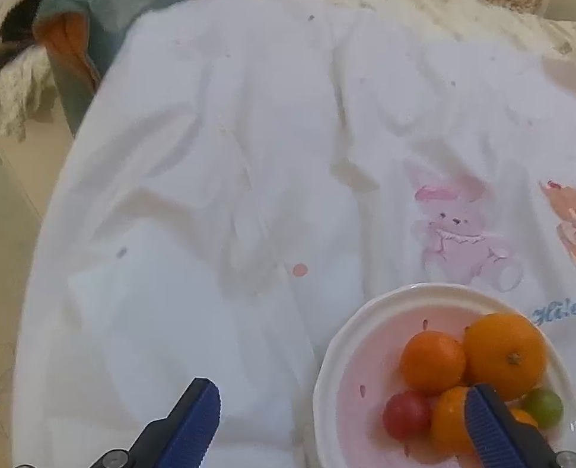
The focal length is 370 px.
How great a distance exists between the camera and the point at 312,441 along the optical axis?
0.189 meters

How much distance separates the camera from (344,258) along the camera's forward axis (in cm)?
27.7

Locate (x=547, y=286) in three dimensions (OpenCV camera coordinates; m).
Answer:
(0.227, 0.040, 0.261)

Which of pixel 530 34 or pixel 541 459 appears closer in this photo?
pixel 541 459

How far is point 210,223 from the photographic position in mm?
292

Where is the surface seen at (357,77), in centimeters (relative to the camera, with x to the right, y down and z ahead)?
(8.4, -20.9, 44.5)

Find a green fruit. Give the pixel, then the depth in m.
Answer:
(543,407), 0.182 m

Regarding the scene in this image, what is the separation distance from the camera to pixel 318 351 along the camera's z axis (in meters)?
0.226

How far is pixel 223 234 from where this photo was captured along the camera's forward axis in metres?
0.288

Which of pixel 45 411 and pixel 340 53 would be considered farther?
pixel 340 53

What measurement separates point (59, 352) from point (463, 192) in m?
0.390

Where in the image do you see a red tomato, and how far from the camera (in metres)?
(404,414), 0.190 metres

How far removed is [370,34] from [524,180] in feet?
1.293

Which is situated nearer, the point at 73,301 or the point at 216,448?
the point at 216,448

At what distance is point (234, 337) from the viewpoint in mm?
232

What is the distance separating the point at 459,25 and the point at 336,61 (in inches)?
20.68

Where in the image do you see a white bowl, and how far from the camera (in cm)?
(339, 336), 22.3 cm

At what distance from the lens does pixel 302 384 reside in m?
0.211

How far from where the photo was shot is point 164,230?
27.9 centimetres

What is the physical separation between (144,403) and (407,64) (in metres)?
0.568
